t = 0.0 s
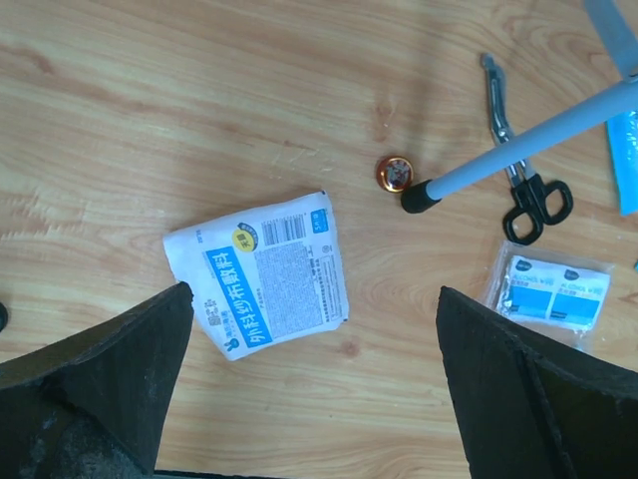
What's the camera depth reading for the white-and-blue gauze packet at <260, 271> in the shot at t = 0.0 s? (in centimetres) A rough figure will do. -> Around 28 cm
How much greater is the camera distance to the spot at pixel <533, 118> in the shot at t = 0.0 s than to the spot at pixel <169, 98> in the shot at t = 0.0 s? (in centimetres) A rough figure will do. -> Around 6 cm
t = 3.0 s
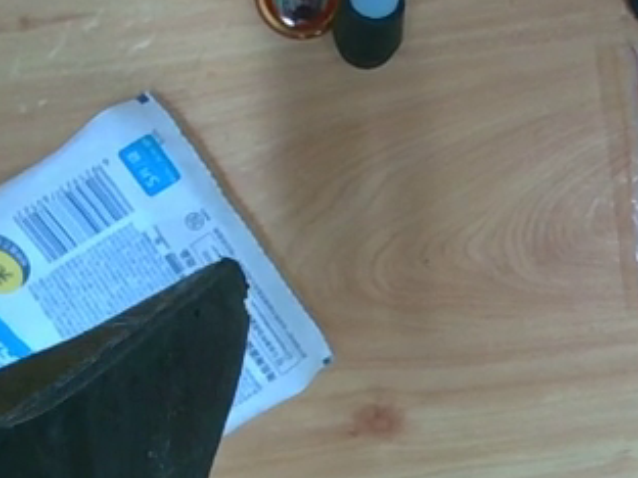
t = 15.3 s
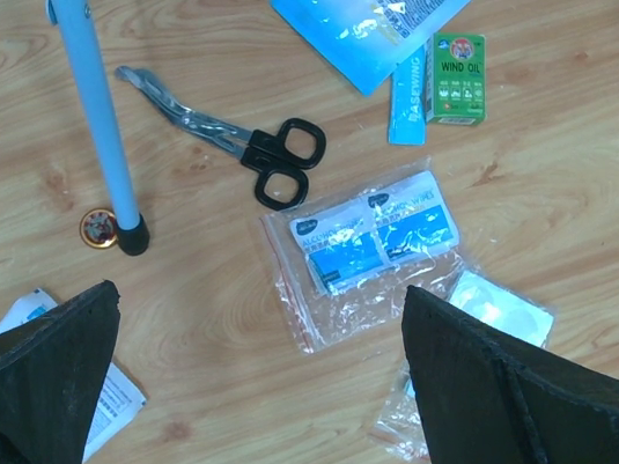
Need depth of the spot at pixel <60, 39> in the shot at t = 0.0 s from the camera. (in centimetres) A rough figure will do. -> Around 25 cm
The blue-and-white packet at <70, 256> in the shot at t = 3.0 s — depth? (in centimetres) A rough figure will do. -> Around 27 cm
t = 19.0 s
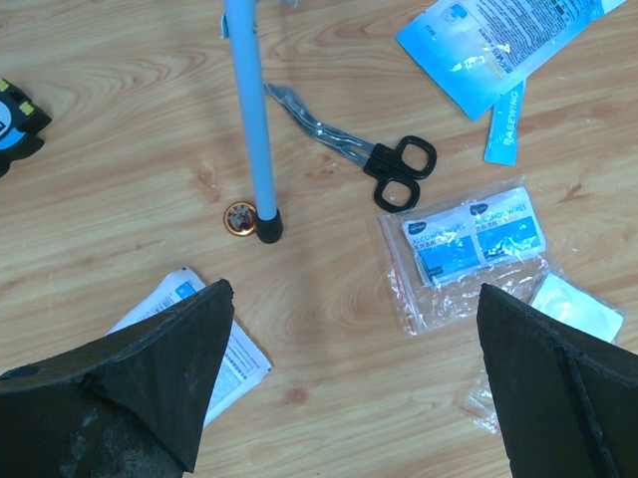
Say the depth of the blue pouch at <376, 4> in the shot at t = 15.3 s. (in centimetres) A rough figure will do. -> Around 34 cm
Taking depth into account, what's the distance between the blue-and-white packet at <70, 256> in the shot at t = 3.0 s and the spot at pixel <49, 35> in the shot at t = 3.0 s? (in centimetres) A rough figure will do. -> Around 6 cm
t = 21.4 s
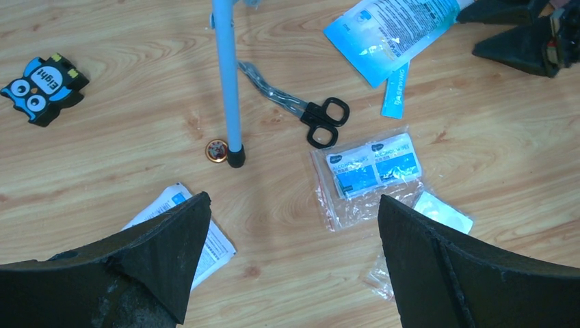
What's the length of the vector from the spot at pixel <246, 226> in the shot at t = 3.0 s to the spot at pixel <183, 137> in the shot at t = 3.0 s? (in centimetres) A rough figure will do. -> Around 3 cm
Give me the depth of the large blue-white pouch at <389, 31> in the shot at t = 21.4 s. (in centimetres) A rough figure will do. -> Around 35 cm
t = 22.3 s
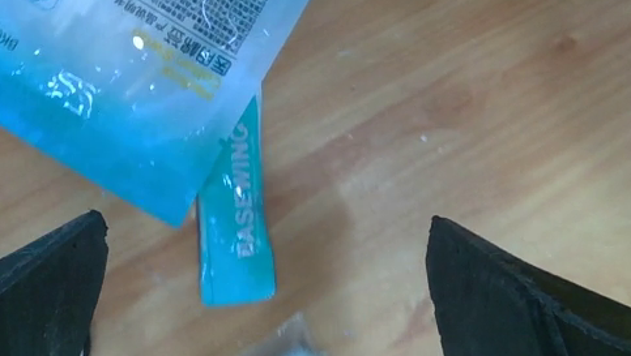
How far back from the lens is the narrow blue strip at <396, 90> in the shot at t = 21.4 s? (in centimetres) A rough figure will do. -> Around 35 cm
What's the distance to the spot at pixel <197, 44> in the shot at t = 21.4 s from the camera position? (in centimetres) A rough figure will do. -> Around 34 cm
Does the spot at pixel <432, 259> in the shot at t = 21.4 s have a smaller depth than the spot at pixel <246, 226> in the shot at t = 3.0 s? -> Yes
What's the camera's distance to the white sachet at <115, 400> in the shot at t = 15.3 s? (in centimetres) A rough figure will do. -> Around 28 cm
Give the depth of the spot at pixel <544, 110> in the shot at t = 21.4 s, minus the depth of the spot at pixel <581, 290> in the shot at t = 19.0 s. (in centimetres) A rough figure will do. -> 6 cm
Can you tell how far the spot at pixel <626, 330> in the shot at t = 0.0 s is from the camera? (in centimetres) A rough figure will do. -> Around 39 cm
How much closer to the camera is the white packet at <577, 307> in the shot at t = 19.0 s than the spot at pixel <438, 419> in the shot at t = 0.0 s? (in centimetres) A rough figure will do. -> 6 cm
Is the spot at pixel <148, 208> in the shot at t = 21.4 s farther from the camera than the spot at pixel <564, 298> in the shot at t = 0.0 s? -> No
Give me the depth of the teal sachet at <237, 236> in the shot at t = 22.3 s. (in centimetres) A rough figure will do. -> Around 19 cm
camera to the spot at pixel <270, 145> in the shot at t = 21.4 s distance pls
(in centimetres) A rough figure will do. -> Around 33 cm
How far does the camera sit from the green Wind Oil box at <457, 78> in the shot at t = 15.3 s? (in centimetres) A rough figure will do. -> Around 33 cm
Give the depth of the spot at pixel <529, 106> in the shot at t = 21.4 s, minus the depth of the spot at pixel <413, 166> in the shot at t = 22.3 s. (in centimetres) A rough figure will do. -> 16 cm
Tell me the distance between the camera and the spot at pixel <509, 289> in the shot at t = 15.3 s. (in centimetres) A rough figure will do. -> Around 34 cm
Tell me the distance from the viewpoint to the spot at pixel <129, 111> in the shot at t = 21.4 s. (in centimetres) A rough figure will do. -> Around 33 cm
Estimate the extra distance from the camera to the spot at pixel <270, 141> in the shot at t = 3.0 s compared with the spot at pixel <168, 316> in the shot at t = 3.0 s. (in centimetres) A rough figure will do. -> Around 15 cm
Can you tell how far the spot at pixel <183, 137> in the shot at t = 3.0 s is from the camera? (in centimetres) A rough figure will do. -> Around 27 cm
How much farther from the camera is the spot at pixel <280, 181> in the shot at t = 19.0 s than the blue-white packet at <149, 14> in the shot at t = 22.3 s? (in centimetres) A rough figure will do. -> 16 cm
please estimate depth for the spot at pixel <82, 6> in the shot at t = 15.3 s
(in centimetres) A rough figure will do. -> Around 18 cm
